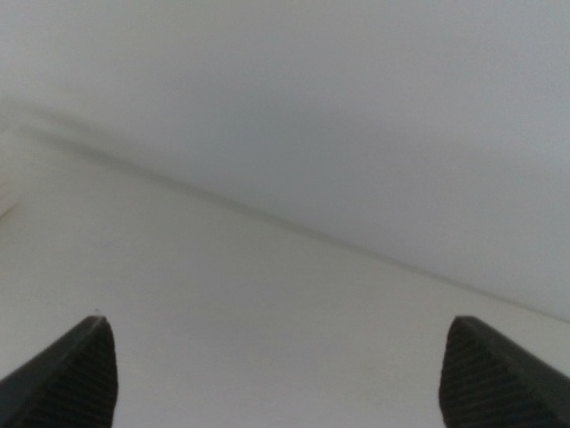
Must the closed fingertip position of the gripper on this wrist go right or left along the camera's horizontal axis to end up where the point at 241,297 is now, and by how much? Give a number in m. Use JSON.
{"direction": "left", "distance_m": 0.047}

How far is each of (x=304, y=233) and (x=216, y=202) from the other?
122 millimetres

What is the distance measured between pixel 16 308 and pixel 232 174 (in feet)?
0.933

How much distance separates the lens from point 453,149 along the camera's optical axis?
498 millimetres

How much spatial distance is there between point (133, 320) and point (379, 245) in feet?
0.939

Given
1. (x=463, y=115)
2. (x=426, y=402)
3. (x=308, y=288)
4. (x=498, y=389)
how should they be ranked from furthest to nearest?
(x=308, y=288) > (x=426, y=402) > (x=463, y=115) > (x=498, y=389)

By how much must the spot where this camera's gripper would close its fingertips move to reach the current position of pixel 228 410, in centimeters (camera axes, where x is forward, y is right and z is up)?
(37.8, -5.1, -15.0)

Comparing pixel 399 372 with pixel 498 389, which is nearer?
pixel 498 389

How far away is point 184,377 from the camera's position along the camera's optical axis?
0.517m

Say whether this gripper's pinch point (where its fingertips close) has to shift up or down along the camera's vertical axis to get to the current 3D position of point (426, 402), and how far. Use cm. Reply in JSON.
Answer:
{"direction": "down", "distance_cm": 14.3}

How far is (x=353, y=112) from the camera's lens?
0.517m

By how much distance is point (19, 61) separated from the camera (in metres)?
0.684

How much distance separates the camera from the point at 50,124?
29.54 inches

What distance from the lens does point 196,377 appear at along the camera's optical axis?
20.40 inches

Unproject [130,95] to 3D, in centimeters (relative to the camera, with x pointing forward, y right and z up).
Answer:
(63.7, -18.6, 14.2)

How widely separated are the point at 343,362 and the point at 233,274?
15.8cm

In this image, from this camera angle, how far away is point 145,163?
715 mm

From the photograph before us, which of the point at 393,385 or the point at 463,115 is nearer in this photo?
the point at 463,115

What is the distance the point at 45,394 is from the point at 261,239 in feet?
1.862

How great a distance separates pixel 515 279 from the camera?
57.3cm

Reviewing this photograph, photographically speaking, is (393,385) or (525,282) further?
(525,282)

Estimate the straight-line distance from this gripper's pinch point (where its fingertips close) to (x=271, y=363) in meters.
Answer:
0.432

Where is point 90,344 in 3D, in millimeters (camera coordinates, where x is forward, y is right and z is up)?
(100, -37, -25)

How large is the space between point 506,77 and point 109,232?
455mm

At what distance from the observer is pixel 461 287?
61.3cm

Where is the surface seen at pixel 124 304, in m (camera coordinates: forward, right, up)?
(0.572, -0.174, -0.098)

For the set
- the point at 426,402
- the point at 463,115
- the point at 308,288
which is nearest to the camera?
the point at 463,115
